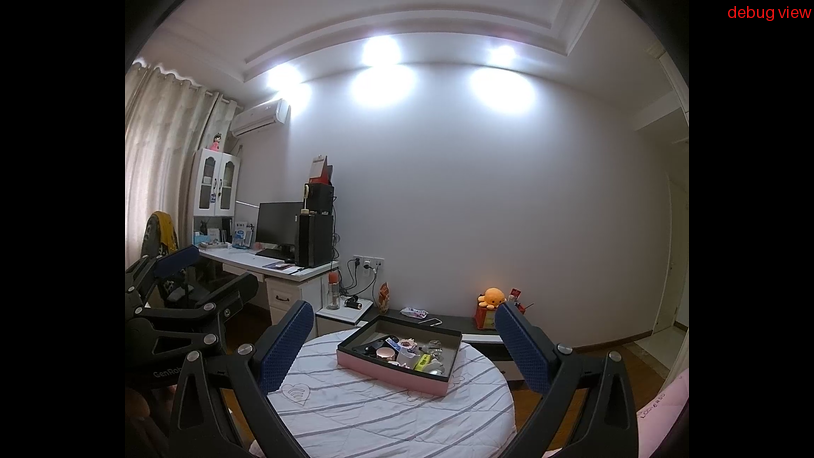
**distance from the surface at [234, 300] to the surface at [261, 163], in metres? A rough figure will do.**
2.4 meters

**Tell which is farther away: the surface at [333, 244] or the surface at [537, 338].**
the surface at [333, 244]

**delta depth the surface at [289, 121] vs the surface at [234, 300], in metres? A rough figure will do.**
1.6 meters

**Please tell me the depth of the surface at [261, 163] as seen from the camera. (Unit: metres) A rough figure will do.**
1.8 meters

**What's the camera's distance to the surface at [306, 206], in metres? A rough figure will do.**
1.4 meters

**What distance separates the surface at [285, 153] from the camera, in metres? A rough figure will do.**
1.8 meters

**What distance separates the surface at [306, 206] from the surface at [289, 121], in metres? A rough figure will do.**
1.1 meters

